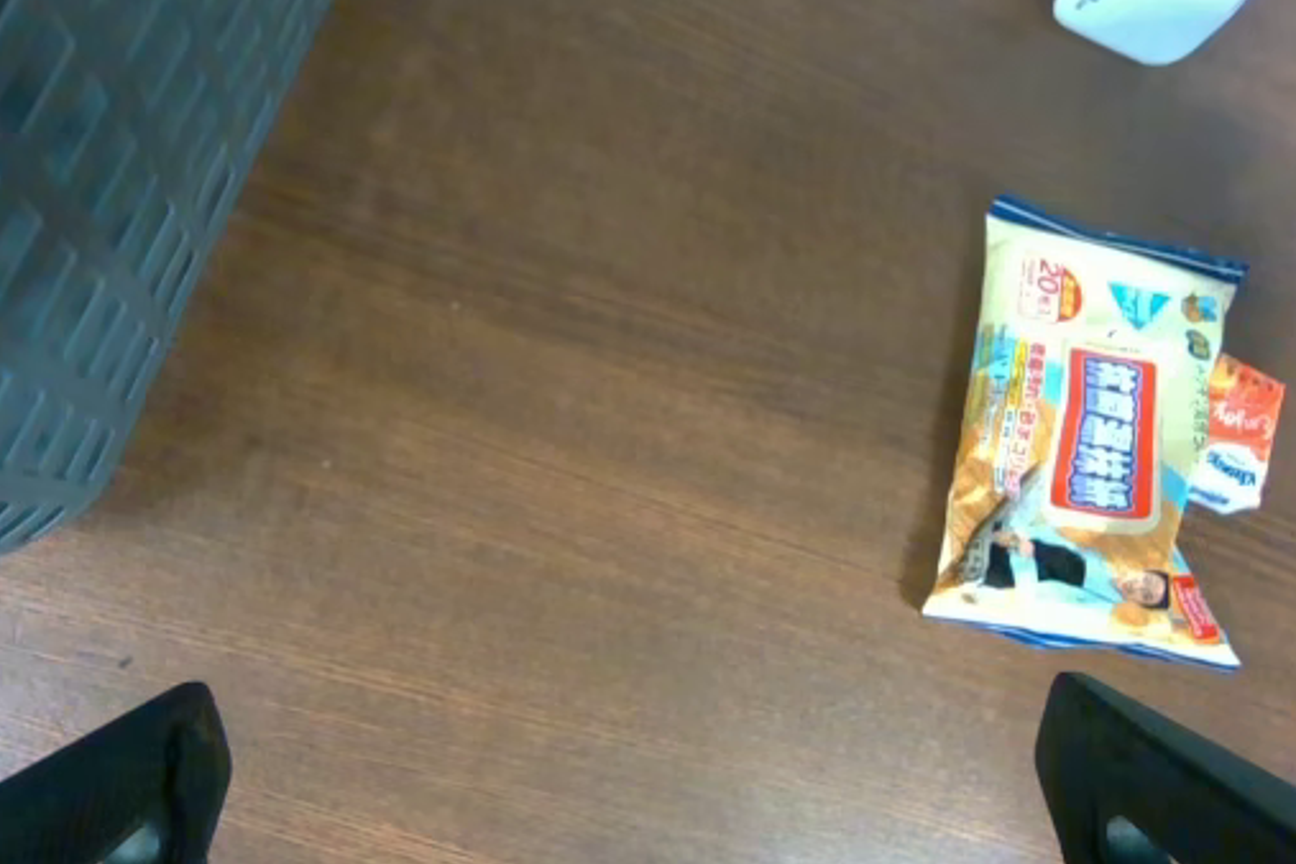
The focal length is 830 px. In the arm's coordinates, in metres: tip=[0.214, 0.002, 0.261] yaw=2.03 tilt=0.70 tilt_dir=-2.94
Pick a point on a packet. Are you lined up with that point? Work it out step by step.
Packet: pixel (1064, 573)
Going straight down, the gripper lands at: (501, 642)
Gap right in the image ≈ 0.253 m
Gap up in the image ≈ 0.032 m
Image right, in the arm's axes = (cos(yaw), sin(yaw)) = (cos(2.03), sin(2.03)) = (-0.443, 0.896)
Image up, in the arm's axes = (-sin(yaw), cos(yaw)) = (-0.896, -0.443)
Move = gap right × image right + gap up × image up = 0.253 × (-0.443, 0.896) + 0.032 × (-0.896, -0.443) = (-0.141, 0.213) m
Target = tip + move = (0.214, 0.002) + (-0.141, 0.213) = (0.073, 0.215) m
Length of the move = √((-0.141)² + 0.213²) = 0.255 m
Lined up (within 0.02 m)? 0.255 ≥ 0.02, so no
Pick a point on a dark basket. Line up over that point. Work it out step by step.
Dark basket: pixel (49, 98)
Going straight down, the gripper lands at: (501, 642)
Gap right in the image ≈ -0.117 m
Gap up in the image ≈ 0.125 m
Image right, in the arm's axes = (cos(yaw), sin(yaw)) = (cos(2.03), sin(2.03)) = (-0.443, 0.896)
Image up, in the arm's axes = (-sin(yaw), cos(yaw)) = (-0.896, -0.443)
Move = gap right × image right + gap up × image up = -0.117 × (-0.443, 0.896) + 0.125 × (-0.896, -0.443) = (-0.060, -0.160) m
Target = tip + move = (0.214, 0.002) + (-0.060, -0.160) = (0.154, -0.158) m
Length of the move = √((-0.060)² + (-0.160)²) = 0.171 m
Lined up before moving (within 0.02 m)? 0.171 ≥ 0.02, so no
